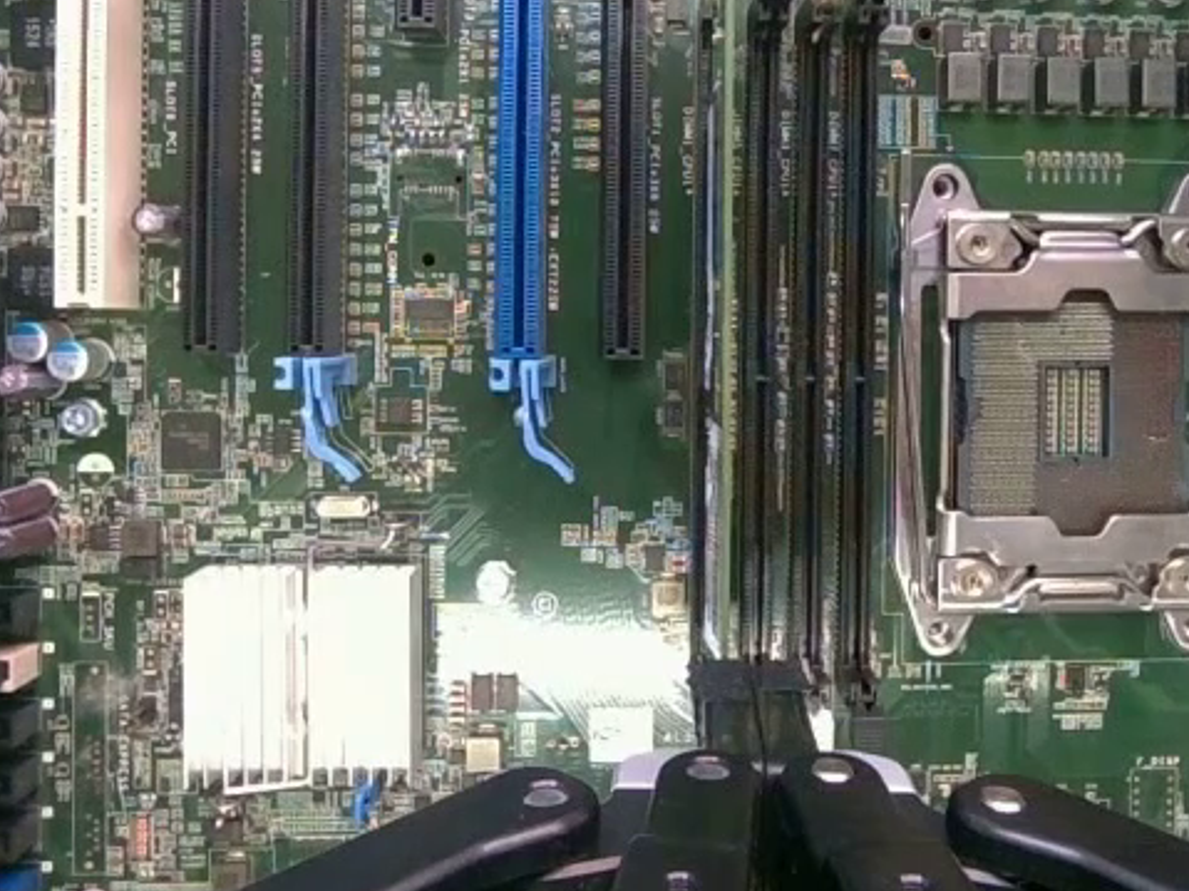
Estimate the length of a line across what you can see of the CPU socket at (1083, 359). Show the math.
True size ≈ 8.3 cm
Edge pixels: (1083, 214), (1083, 609)
Apparent size = 609 - 214 = 395 px
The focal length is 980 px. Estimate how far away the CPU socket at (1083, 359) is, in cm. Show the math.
Depth = focal length * true size / apparent size = 980 * 8.3 / 395 = 20.6 cm
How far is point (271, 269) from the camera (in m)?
0.198
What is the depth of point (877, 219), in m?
0.205
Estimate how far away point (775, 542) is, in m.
0.203
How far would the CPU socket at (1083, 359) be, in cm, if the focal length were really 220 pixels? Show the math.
Depth = focal length * true size / apparent size = 220 * 8.3 / 395 = 4.6 cm
